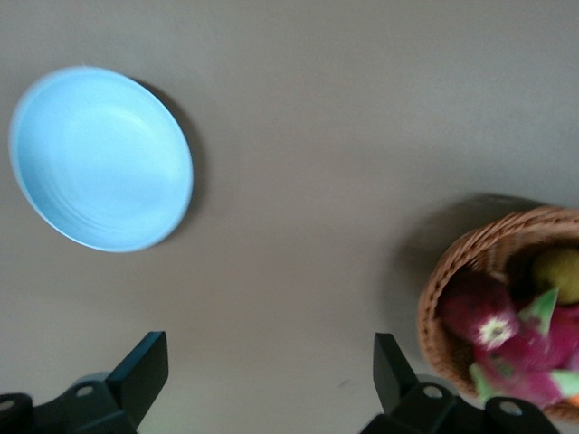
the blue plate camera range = 39.9cm
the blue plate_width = 20.5cm
